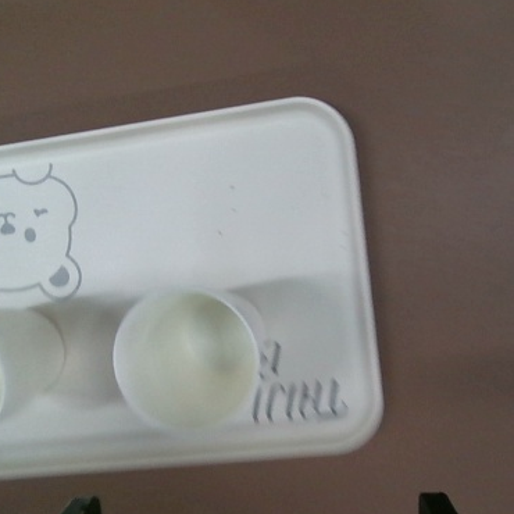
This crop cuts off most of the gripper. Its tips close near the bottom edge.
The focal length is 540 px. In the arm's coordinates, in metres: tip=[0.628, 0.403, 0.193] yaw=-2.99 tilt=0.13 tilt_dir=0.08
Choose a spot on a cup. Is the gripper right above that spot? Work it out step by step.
Cup: at (185, 359)
Where the gripper would land: (315, 370)
Offset right in the image ~ -0.086 m
Offset up in the image ~ 0.006 m
Image right, in the arm's axes = (cos(yaw), sin(yaw)) = (cos(-2.99), sin(-2.99)) = (-0.989, -0.151)
Image up, in the arm's axes = (-sin(yaw), cos(yaw)) = (0.151, -0.989)
Move = offset right * image right + offset up * image up = -0.086 * (-0.989, -0.151) + 0.006 * (0.151, -0.989) = (0.086, 0.007) m
New position = tip + move = (0.628, 0.403) + (0.086, 0.007) = (0.714, 0.410) m
Length of the move = sqrt(0.086**2 + 0.007**2) = 0.086 m
Lined up (within 0.02 m)? 0.086 >= 0.02, so no
